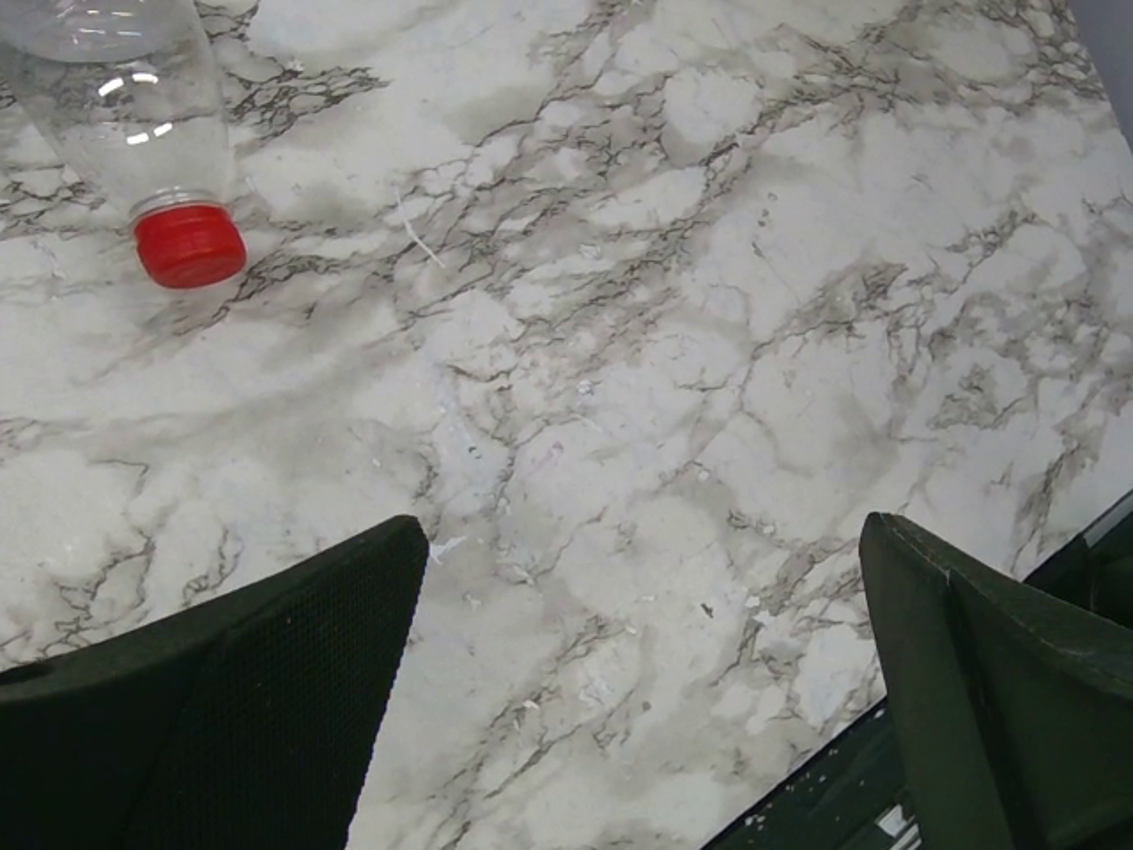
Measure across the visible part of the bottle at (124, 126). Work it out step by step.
Physical span: about 5.9 cm
Edges: (62, 158), (218, 80)
Span in the image = sqrt((218 - 62)^2 + (158 - 80)^2) = 174 px
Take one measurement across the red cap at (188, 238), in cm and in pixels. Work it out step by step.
Physical span: about 2.8 cm
Edges: (180, 206), (200, 285)
Span in the image = sqrt((200 - 180)^2 + (285 - 206)^2) = 81 px
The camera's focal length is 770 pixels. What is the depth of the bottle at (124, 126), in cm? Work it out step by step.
Depth = focal length * physical span / span in the image = 770 * 5.9 / 174 = 26.1 cm
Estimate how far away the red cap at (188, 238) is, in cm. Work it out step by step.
Depth = focal length * physical span / span in the image = 770 * 2.8 / 81 = 26.6 cm
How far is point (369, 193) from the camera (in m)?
0.33
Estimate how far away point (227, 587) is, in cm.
28.3
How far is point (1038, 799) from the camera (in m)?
0.08
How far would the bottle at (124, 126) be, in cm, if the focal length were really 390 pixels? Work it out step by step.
Depth = focal length * physical span / span in the image = 390 * 5.9 / 174 = 13.2 cm
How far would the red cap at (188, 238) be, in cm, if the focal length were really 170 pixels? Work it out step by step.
Depth = focal length * physical span / span in the image = 170 * 2.8 / 81 = 5.9 cm
